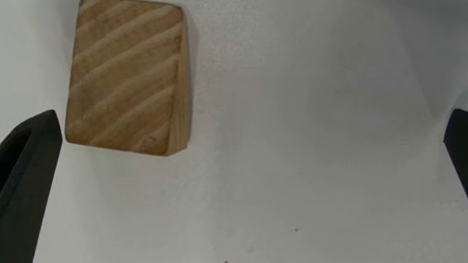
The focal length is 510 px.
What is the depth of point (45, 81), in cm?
14.4
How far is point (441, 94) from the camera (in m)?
0.124
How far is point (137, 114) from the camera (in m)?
0.119
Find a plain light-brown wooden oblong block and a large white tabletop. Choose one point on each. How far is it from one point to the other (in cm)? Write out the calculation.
Plain light-brown wooden oblong block: pixel (126, 75), depth ≈ 11.9 cm
Large white tabletop: pixel (326, 253), depth ≈ 18.6 cm
Offset in the image plane ≈ 8.1 cm
Depth offset = 18.6 - 11.9 = 6.7 cm
Total distance = sqrt(offset in the image plane^2 + depth offset^2) = sqrt(8.1^2 + 6.7^2) = 10.5 cm
